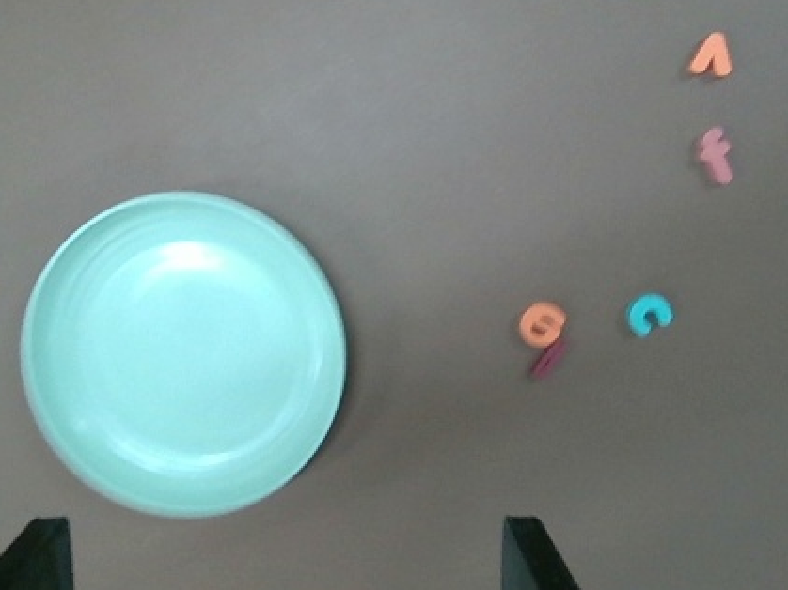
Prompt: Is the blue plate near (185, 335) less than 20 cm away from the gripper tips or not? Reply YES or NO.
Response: NO

